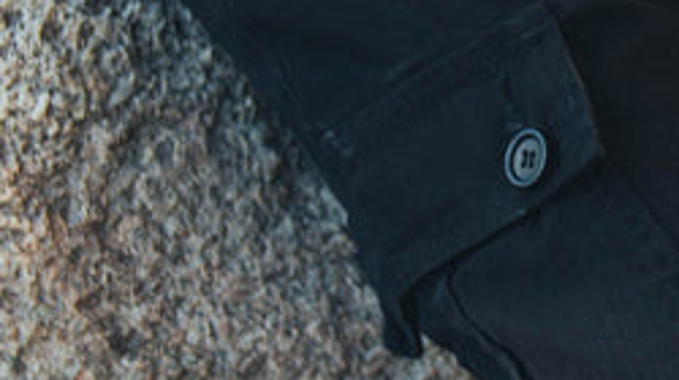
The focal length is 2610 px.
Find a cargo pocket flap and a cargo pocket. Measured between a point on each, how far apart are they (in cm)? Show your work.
Cargo pocket flap: pixel (463, 150), depth ≈ 94.2 cm
Cargo pocket: pixel (555, 286), depth ≈ 92.5 cm
Difference in the image plane ≈ 5.9 cm
Depth difference = 94.2 - 92.5 = 1.7 cm
Straight-line distance = sqrt(difference in the image plane^2 + depth difference^2) = sqrt(5.9^2 + 1.7^2) = 6.1 cm
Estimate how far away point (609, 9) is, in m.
0.952
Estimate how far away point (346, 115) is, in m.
0.977
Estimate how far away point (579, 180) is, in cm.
92.6
